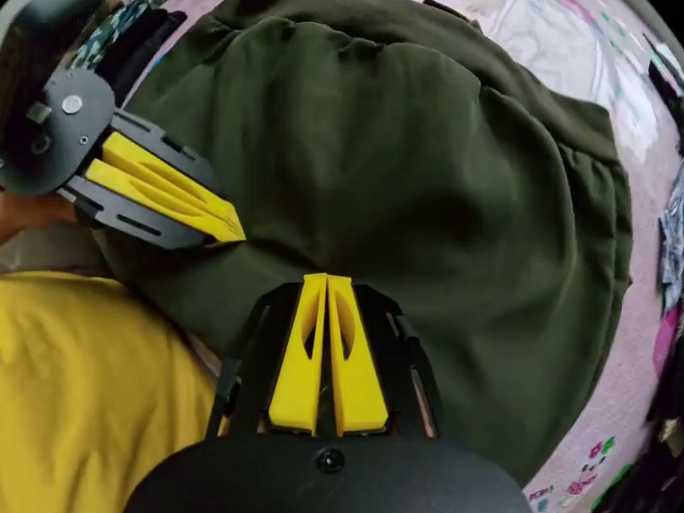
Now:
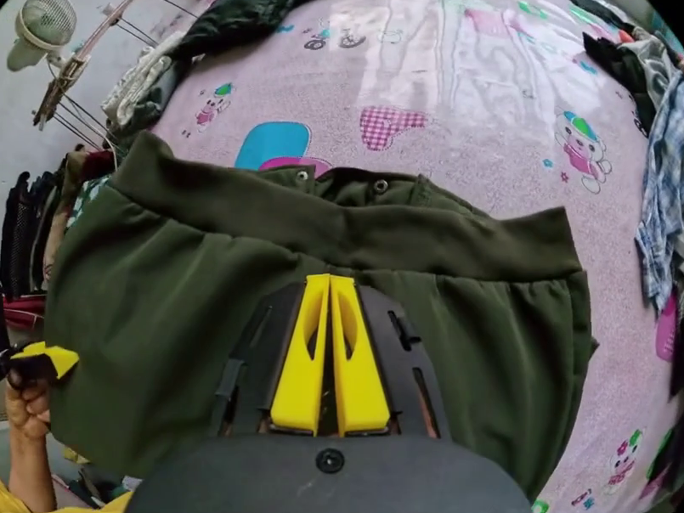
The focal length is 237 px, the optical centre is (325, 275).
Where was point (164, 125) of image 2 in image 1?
out of view
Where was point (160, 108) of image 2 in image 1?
out of view
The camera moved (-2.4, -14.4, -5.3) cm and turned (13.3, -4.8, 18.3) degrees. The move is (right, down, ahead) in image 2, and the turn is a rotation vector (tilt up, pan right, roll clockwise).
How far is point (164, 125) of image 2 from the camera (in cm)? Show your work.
Match in image 1: out of view, so can't triangulate
Estimated depth ≈ 50.1 cm
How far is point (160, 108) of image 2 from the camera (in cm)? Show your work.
Match in image 1: out of view, so can't triangulate
Estimated depth ≈ 49.9 cm
